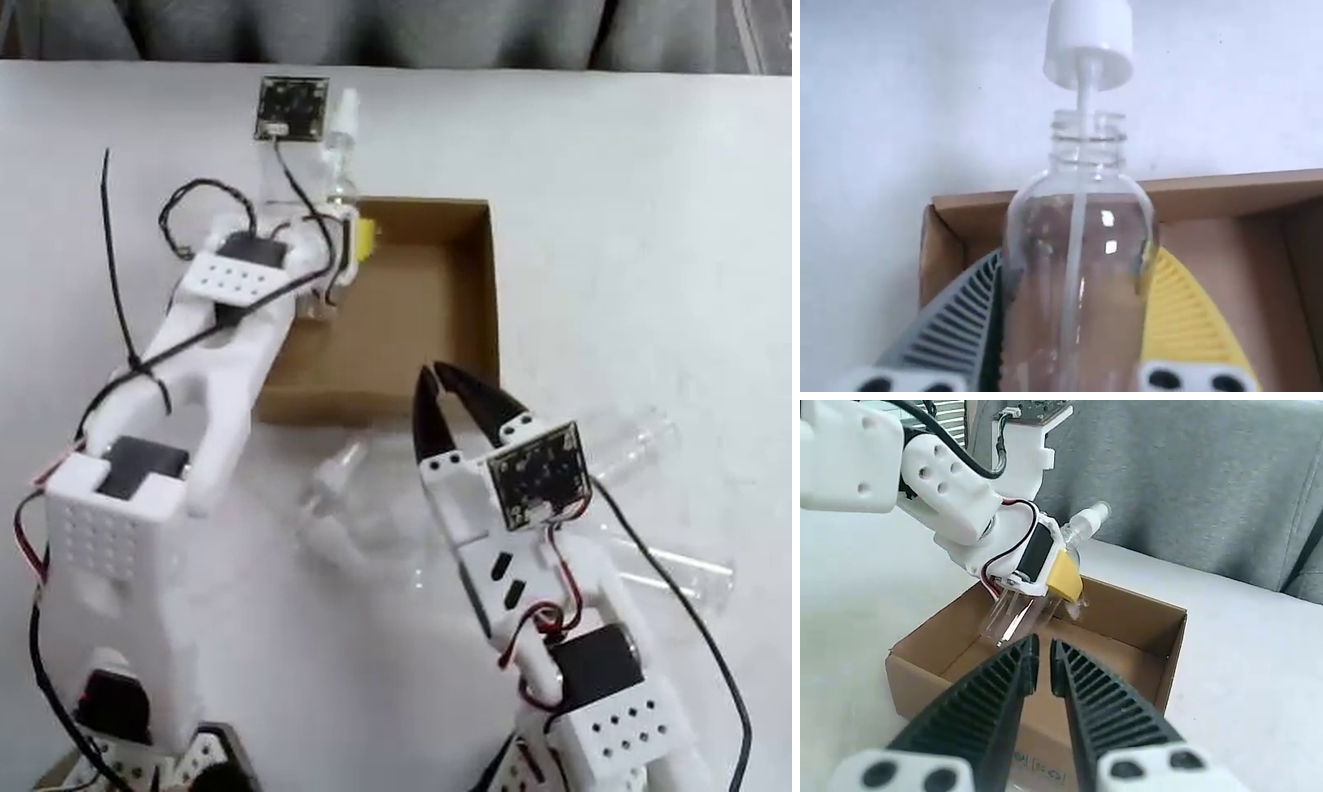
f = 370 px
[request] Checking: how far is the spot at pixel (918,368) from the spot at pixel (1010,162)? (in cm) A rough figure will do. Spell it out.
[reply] Eleven centimetres
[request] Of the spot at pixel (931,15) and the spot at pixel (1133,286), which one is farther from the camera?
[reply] The spot at pixel (931,15)
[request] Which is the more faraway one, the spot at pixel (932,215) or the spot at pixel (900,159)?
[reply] The spot at pixel (900,159)
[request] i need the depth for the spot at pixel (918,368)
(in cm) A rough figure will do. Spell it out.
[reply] Eight centimetres
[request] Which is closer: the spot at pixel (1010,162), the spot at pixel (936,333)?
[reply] The spot at pixel (936,333)
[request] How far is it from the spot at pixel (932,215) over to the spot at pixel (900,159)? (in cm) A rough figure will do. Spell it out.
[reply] Six centimetres
